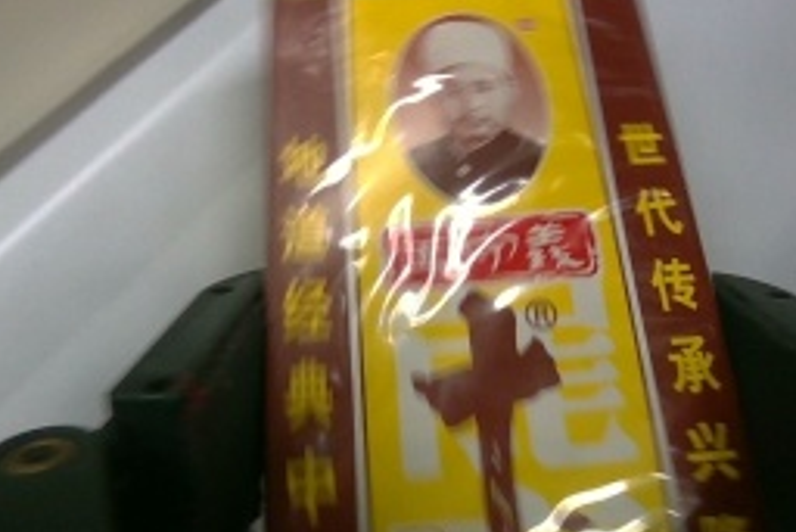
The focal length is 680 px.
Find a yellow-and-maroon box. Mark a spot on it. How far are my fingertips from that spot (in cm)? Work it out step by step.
Where the fingertips would meet: pixel (487, 341), depth ≈ 11.4 cm
Yellow-and-maroon box: pixel (514, 508), depth ≈ 7.6 cm
Forward = object depth − fingertip depth = 7.6 − 11.4 = -3.8 cm
Right of the fingertips ≈ 0.0 cm
Down from the fingertips ≈ 1.7 cm
Straight-line distance = √(forward² + right² + down²) = √((-3.8)² + 0.0² + 1.7²) = 4.2 cm
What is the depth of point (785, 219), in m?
0.117
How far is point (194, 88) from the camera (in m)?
0.124
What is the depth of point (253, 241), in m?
0.113
